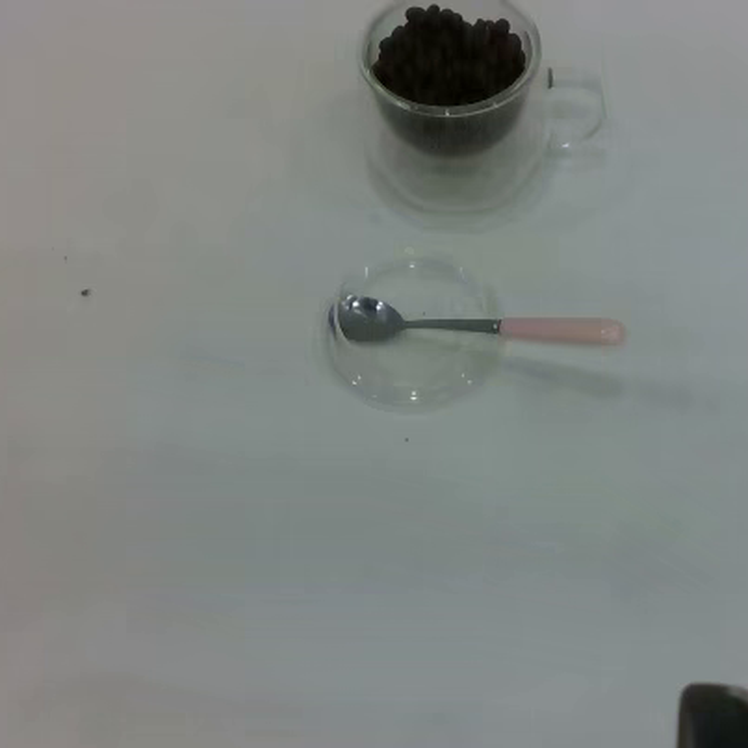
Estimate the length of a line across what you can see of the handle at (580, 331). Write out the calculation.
Real span ≈ 6.1 cm
Opposite edges: (500, 331), (624, 331)
Apparent span = 624 − 500 = 124 px
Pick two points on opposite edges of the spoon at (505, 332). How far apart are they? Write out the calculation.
Real span ≈ 14.1 cm
Opposite edges: (330, 316), (617, 343)
Apparent span = √((617 − 330)² + (343 − 316)²) = 288 px
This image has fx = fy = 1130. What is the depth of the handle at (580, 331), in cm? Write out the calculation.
Depth = focal length × real span / apparent span = 1130 × 6.1 / 124 = 55.6 cm
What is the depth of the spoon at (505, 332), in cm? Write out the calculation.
Depth = focal length × real span / apparent span = 1130 × 14.1 / 288 = 55.3 cm
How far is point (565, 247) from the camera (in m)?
0.579
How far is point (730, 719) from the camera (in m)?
0.113
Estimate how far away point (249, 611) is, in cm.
48.9
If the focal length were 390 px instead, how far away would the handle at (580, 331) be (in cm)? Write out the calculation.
Depth = focal length × real span / apparent span = 390 × 6.1 / 124 = 19.2 cm
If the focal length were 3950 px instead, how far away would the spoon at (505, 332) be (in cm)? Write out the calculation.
Depth = focal length × real span / apparent span = 3950 × 14.1 / 288 = 193.4 cm
